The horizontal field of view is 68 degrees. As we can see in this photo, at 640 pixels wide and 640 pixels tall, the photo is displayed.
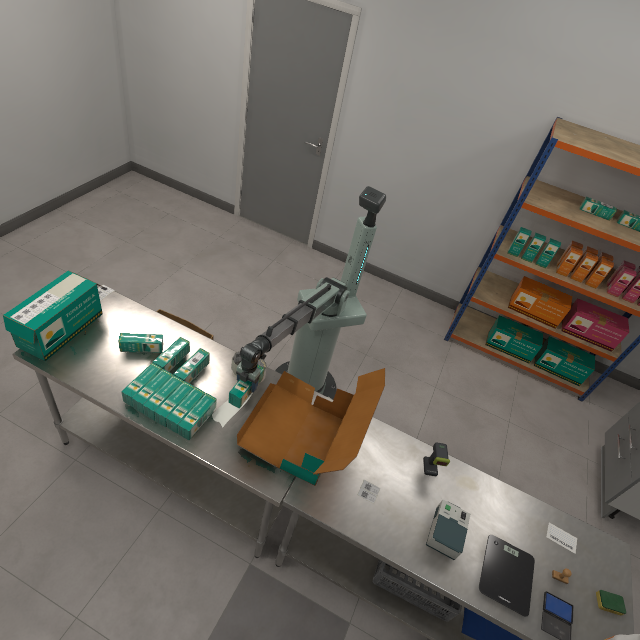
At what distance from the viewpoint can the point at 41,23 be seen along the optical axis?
352.1 cm

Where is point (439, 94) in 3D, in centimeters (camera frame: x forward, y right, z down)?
(335.5, 85.4, -161.2)

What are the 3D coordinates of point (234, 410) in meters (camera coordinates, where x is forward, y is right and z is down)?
(2.195, -0.400, 0.423)

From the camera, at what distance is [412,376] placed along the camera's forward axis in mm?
3681

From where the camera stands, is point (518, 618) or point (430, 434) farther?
point (430, 434)

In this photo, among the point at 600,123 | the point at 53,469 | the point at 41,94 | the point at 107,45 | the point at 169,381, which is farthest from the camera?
the point at 107,45

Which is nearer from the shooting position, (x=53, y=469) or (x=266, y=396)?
(x=266, y=396)

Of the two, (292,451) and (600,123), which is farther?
(600,123)

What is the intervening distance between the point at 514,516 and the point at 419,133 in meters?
2.737

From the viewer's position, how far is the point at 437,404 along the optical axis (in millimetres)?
3526

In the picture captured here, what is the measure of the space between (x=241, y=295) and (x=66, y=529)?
6.920ft

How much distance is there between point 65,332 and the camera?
7.381ft

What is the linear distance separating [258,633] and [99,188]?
13.785 feet

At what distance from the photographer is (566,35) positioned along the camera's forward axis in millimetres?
2863

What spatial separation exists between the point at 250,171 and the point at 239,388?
2.955m

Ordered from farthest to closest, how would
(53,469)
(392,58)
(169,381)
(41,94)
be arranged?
(41,94) → (392,58) → (53,469) → (169,381)

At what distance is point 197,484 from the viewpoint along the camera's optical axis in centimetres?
253.5

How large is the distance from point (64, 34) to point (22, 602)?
3.951m

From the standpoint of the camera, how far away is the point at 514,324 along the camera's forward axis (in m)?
3.868

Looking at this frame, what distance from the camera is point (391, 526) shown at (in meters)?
1.941

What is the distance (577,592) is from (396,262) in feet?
9.716

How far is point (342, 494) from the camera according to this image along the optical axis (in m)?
2.001

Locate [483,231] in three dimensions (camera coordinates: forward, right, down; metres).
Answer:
(3.812, 1.328, -0.719)
